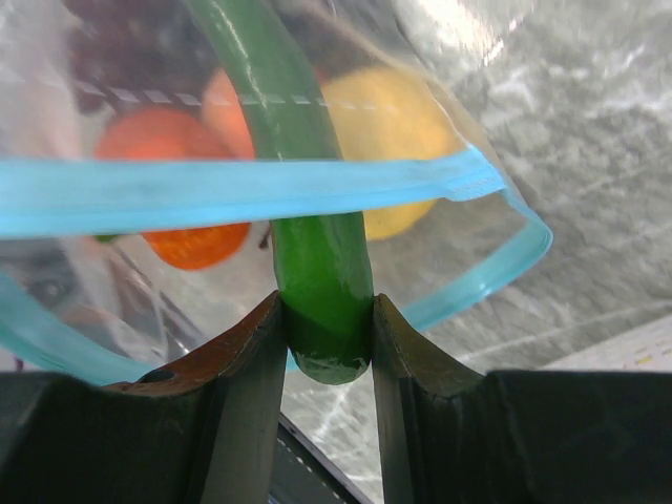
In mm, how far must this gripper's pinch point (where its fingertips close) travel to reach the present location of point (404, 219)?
62

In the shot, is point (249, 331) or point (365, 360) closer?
point (249, 331)

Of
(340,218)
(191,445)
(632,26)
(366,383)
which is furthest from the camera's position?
(366,383)

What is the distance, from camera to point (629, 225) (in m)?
0.22

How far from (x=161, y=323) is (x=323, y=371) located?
0.917 feet

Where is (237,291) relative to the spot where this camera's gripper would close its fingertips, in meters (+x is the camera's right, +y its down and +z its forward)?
(-0.078, 0.014, 0.173)

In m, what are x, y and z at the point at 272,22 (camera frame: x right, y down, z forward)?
(-0.019, -0.059, 0.107)

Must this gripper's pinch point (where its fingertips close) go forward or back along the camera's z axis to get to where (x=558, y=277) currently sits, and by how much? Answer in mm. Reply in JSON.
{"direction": "forward", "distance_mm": 88}

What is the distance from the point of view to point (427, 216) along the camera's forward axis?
9.97 inches

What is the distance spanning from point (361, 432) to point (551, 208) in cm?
21.5

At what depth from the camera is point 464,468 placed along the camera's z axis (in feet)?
0.15

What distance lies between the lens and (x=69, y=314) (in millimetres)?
373

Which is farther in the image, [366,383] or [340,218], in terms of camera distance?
[366,383]

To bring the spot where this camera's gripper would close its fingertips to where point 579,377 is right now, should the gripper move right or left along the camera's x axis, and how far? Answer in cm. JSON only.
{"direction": "right", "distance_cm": 2.5}

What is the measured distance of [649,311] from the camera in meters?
0.23

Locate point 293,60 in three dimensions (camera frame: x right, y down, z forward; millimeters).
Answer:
(-13, -50, 108)

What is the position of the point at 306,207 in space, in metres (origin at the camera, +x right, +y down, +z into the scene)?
(-0.010, -0.011, 0.112)

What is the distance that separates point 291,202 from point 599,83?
0.603ft

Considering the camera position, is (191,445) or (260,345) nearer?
(191,445)

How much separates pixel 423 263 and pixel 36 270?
1.138ft

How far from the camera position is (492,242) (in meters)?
0.24

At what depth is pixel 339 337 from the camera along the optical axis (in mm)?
127

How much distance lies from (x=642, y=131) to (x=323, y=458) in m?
0.32

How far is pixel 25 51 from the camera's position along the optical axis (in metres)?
0.32

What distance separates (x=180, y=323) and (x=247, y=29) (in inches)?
11.91

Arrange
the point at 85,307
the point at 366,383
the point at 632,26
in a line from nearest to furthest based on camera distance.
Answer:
1. the point at 632,26
2. the point at 366,383
3. the point at 85,307

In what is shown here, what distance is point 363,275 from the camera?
12.7 cm
